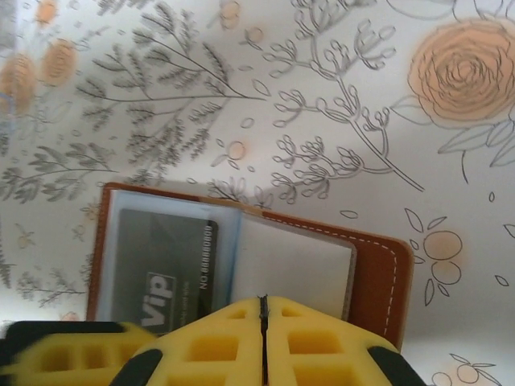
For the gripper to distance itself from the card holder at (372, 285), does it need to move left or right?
Left.
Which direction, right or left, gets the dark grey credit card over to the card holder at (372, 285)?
Right.
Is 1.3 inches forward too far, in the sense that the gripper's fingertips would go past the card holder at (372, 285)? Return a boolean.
True
